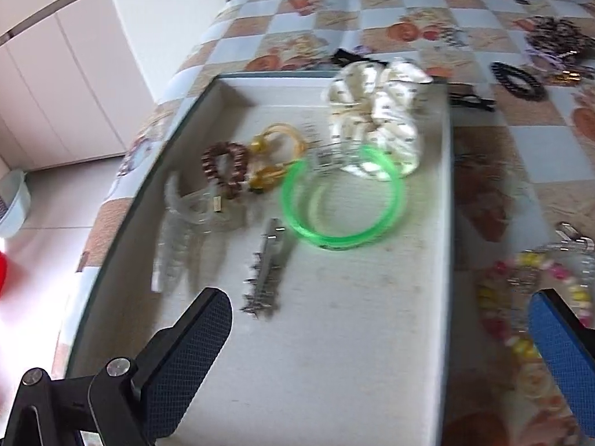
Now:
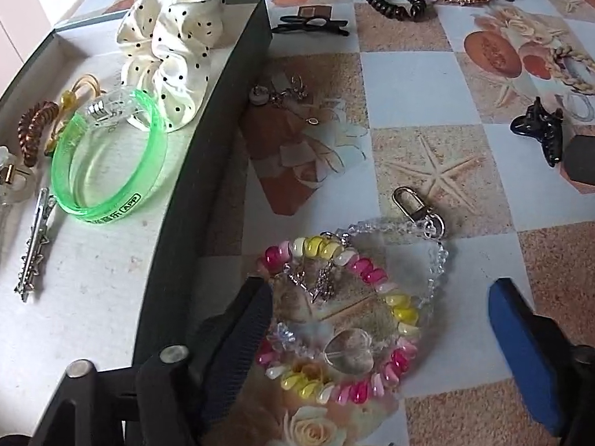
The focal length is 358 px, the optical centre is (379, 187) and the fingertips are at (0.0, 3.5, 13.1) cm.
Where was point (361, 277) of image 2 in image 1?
[554, 276]
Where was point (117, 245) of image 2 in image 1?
[364, 267]
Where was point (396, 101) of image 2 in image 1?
[542, 164]
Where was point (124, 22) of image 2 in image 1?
[328, 84]
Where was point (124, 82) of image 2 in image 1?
[338, 136]
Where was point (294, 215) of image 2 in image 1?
[499, 241]
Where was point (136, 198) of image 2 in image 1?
[387, 231]
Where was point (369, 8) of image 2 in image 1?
[501, 88]
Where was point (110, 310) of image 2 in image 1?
[369, 319]
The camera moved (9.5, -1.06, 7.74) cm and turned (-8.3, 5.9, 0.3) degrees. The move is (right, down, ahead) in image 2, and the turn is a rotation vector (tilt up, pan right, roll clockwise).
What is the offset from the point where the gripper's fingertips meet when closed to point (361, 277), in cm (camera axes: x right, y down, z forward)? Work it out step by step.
Same point in image 1: (554, 276)
Lens distortion: too large to triangulate
Depth: about 13.5 cm
Right of the camera = (x - centre x) * depth / focal length = (361 - 379) * 13.5 / 358 = -0.7 cm
Down from the camera = (y - centre y) * depth / focal length = (277 - 187) * 13.5 / 358 = 3.4 cm
From the fingertips = (right, down, depth) - fingertips = (-0.7, 3.4, 13.5) - (0.0, 3.5, 13.1) = (-0.7, -0.1, 0.4) cm
Between the fingers? yes
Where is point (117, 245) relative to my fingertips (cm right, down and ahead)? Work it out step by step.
Same point in image 1: (364, 267)
Lens distortion: too large to triangulate
Depth: about 13.5 cm
Right of the camera: about -12.4 cm
Down from the camera: about 2.7 cm
From the fingertips = (right, down, depth) - fingertips = (-12.4, 2.7, 13.5) - (0.0, 3.5, 13.1) = (-12.4, -0.8, 0.4) cm
Between the fingers? no
